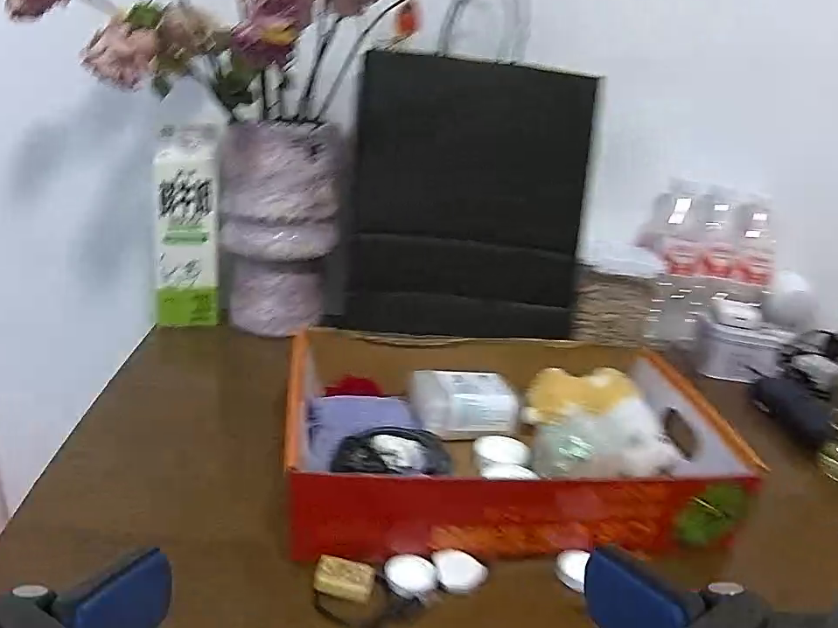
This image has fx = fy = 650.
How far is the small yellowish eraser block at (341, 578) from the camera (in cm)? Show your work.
True span ≈ 3.6 cm
Endpoints: (314, 571), (373, 586)
Span in pixels = √((373 − 314)² + (586 − 571)²) = 61 px
Depth = focal length × true span / span in pixels = 650 × 3.6 / 61 = 38.4 cm
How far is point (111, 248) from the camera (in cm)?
80.5
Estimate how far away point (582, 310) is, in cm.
73.1
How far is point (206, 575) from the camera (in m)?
0.39
